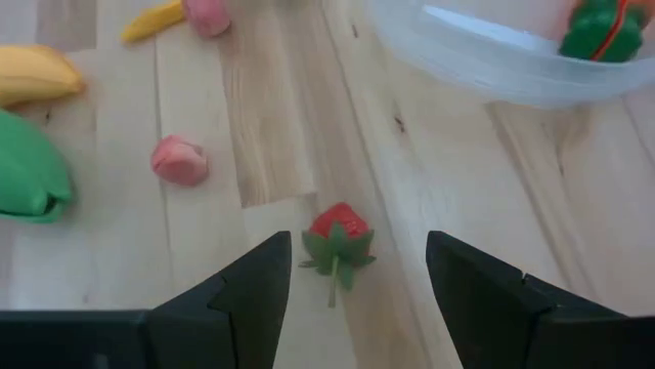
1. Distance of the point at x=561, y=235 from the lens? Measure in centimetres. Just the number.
17.7
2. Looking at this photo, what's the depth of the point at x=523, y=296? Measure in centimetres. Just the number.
6.4
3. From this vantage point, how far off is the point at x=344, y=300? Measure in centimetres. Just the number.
17.6
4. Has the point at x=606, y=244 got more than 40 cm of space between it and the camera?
No.
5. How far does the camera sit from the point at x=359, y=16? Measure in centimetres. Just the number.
23.0
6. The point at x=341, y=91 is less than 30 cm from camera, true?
Yes.
